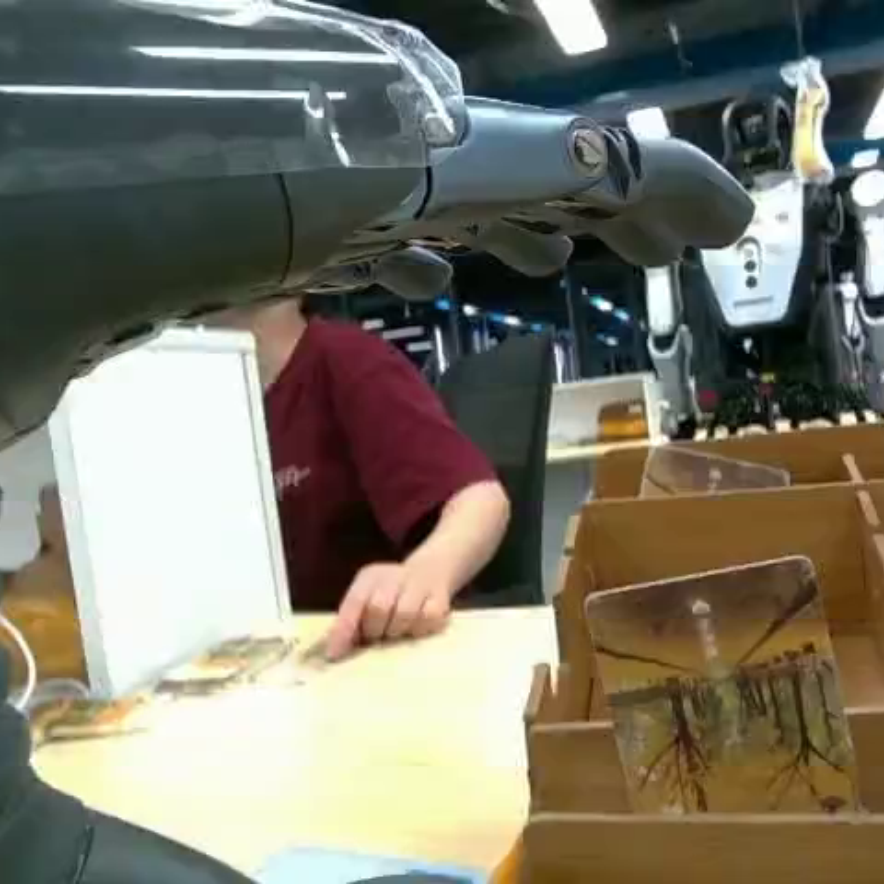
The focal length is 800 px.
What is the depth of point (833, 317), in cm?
206.3
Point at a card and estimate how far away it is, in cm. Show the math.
Location: (721, 687)
Endpoints: (613, 720), (839, 678)
Size in the image = √((839 − 613)² + (720 − 678)²) = 230 px
True size ≈ 5.2 cm
Distance = focal length × true size ÷ size in the image = 800 × 5.2 ÷ 230 = 18.1 cm
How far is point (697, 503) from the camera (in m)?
0.277
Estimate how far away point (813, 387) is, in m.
2.150
